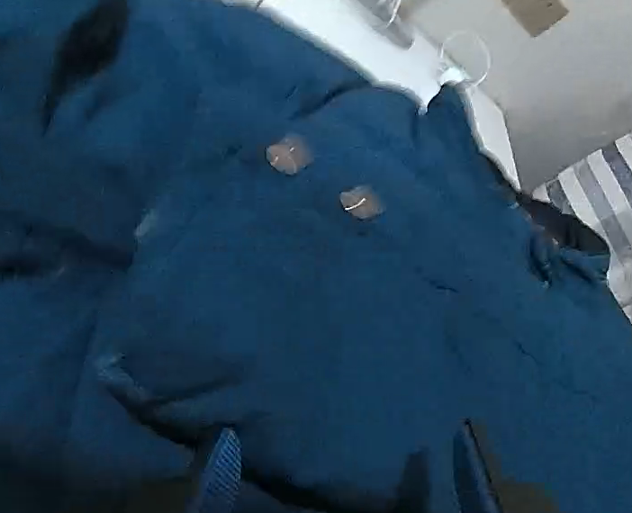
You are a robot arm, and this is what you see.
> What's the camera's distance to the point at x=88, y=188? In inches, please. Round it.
6 inches
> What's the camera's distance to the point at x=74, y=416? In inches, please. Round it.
5 inches
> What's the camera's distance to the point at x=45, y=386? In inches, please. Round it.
5 inches
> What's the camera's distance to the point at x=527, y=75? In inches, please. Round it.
40 inches
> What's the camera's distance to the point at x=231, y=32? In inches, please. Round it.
9 inches
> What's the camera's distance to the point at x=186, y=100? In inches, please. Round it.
8 inches
